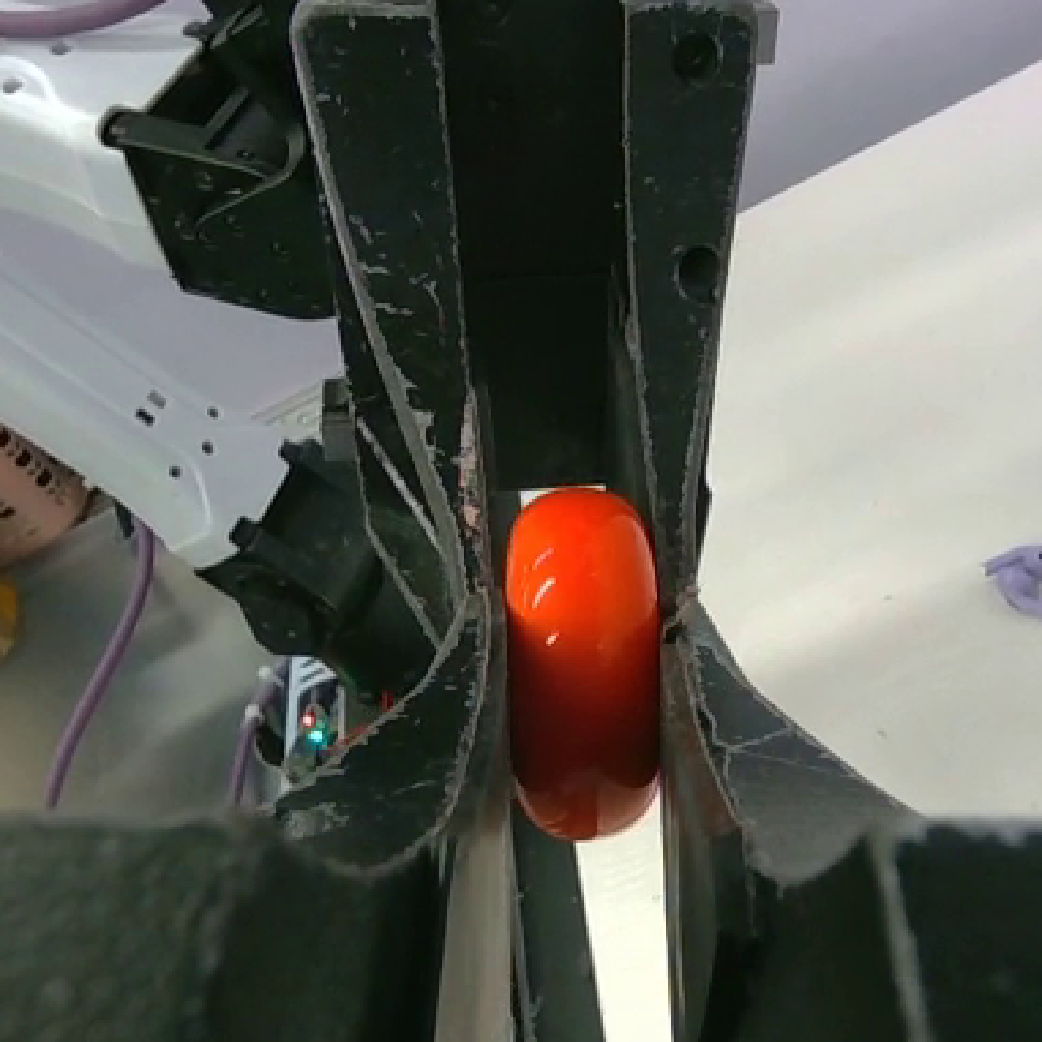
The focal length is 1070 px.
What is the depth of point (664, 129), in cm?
16.3
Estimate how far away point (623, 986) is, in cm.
43.6
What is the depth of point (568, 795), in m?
0.14
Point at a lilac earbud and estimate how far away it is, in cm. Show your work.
Position in the image: (1032, 563)
Edges: (1021, 546), (1025, 614)
Span in pixels = sqrt((1025 - 1021)**2 + (614 - 546)**2) = 68 px
True span ~ 3.0 cm
Distance from the camera = focal length * true span / span in pixels = 1070 * 3.0 / 68 = 47.2 cm
